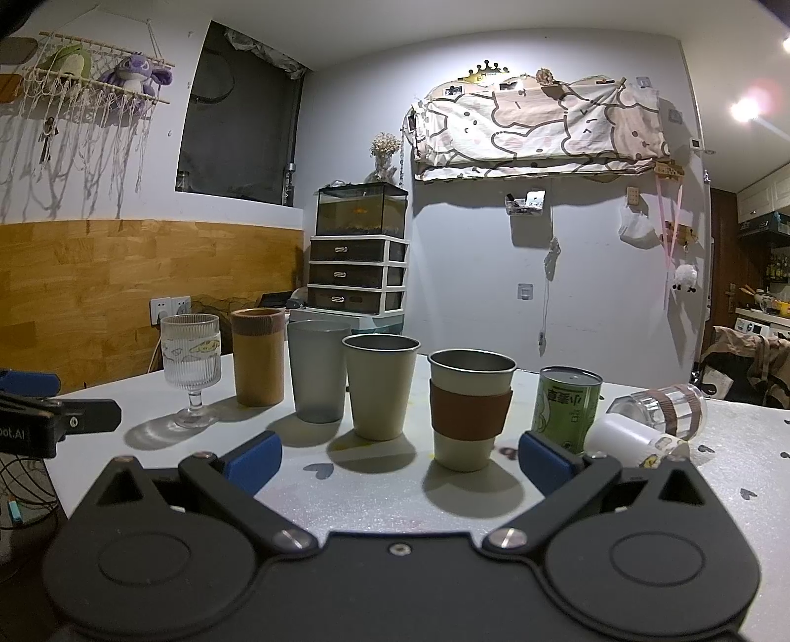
nearer of the beige cup near (380, 386) and the white cup near (630, 441): the white cup
the grey tumbler z distance from camera: 407 mm
shallower of the brown cylinder cup near (257, 356) and the green can: the green can
longest extent of the beige cup near (380, 386): 124 mm
gripper opening for the sleeved cup near (468, 410): 72 mm
the sleeved cup near (468, 410) long side: 123 mm
distance the grey tumbler near (317, 371) to the white cup near (630, 441): 332 mm
